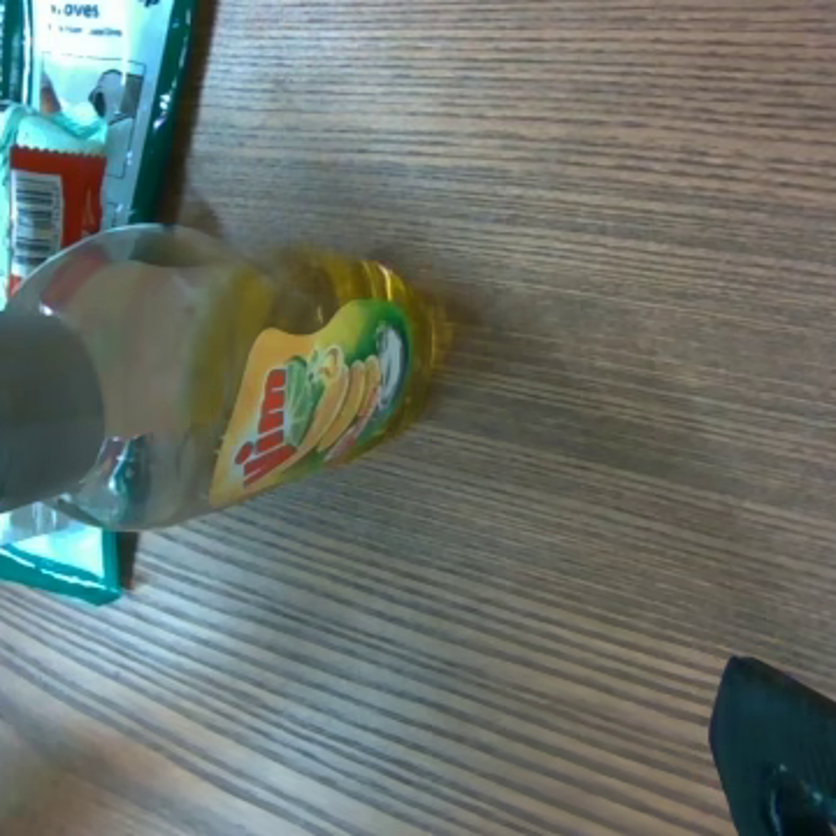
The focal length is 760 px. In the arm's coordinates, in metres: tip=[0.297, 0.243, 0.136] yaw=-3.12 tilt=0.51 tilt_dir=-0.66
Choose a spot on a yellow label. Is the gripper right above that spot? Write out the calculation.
Yellow label: pixel (319, 402)
Going straight down, the gripper lands at: (544, 481)
Offset right in the picture ~ -0.038 m
Offset up in the picture ~ 0.029 m
Picture right, in the arm's axes = (cos(yaw), sin(yaw)) = (cos(-3.12), sin(-3.12)) = (-1.000, -0.022)
Picture up, in the arm's axes = (-sin(yaw), cos(yaw)) = (0.022, -1.000)
Move = offset right * picture right + offset up * picture up = -0.038 * (-1.000, -0.022) + 0.029 * (0.022, -1.000) = (0.039, -0.028) m
New position = tip + move = (0.297, 0.243) + (0.039, -0.028) = (0.336, 0.215) m
Length of the move = sqrt(0.039**2 + (-0.028)**2) = 0.048 m
Lined up (within 0.02 m)? 0.048 >= 0.02, so no
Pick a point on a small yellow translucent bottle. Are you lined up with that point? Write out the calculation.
Small yellow translucent bottle: pixel (184, 372)
Going straight down, the gripper lands at: (544, 481)
Offset right in the picture ~ -0.043 m
Offset up in the picture ~ 0.038 m
Picture right, in the arm's axes = (cos(yaw), sin(yaw)) = (cos(-3.12), sin(-3.12)) = (-1.000, -0.022)
Picture up, in the arm's axes = (-sin(yaw), cos(yaw)) = (0.022, -1.000)
Move = offset right * picture right + offset up * picture up = -0.043 * (-1.000, -0.022) + 0.038 * (0.022, -1.000) = (0.044, -0.037) m
New position = tip + move = (0.297, 0.243) + (0.044, -0.037) = (0.341, 0.206) m
Length of the move = sqrt(0.044**2 + (-0.037)**2) = 0.057 m
Lined up (within 0.02 m)? 0.057 >= 0.02, so no
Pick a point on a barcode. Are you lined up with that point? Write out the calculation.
Barcode: pixel (35, 186)
Going straight down, the gripper lands at: (544, 481)
Offset right in the picture ~ -0.149 m
Offset up in the picture ~ 0.089 m
Picture right, in the arm's axes = (cos(yaw), sin(yaw)) = (cos(-3.12), sin(-3.12)) = (-1.000, -0.022)
Picture up, in the arm's axes = (-sin(yaw), cos(yaw)) = (0.022, -1.000)
Move = offset right * picture right + offset up * picture up = -0.149 * (-1.000, -0.022) + 0.089 * (0.022, -1.000) = (0.151, -0.086) m
New position = tip + move = (0.297, 0.243) + (0.151, -0.086) = (0.448, 0.157) m
Length of the move = sqrt(0.151**2 + (-0.086)**2) = 0.174 m
Lined up (within 0.02 m)? 0.174 >= 0.02, so no
